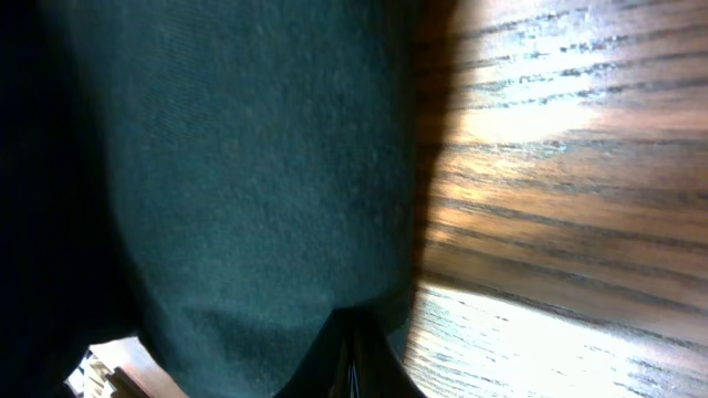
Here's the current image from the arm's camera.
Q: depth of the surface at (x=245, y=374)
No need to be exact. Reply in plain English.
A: The photo places the surface at (x=245, y=374) at a depth of 6 in.
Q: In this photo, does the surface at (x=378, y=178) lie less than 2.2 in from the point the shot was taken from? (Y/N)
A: N
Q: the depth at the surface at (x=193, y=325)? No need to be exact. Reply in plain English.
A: The camera depth at the surface at (x=193, y=325) is 6 in.
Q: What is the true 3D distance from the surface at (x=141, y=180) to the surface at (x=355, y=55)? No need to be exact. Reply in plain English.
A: The surface at (x=141, y=180) and the surface at (x=355, y=55) are 4 in apart.
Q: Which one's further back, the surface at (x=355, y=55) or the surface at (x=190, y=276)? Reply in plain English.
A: Out of the surface at (x=355, y=55) and the surface at (x=190, y=276), the one further from the camera is the surface at (x=190, y=276).
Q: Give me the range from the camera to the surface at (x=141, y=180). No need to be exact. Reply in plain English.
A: The photo places the surface at (x=141, y=180) at a depth of 5 in.
